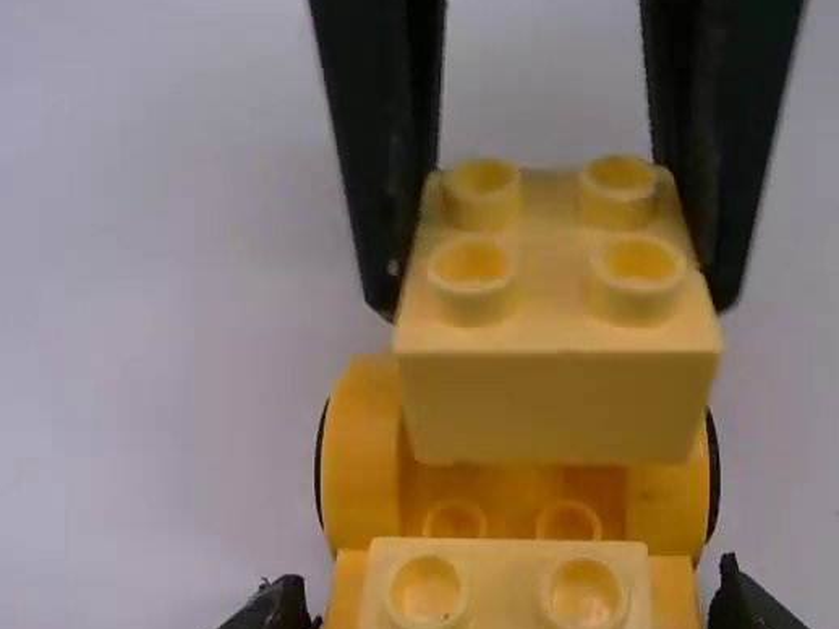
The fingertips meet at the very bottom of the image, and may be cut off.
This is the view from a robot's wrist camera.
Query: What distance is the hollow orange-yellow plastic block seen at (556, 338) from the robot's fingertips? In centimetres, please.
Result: Around 5.0 cm to the hollow orange-yellow plastic block seen at (556, 338).
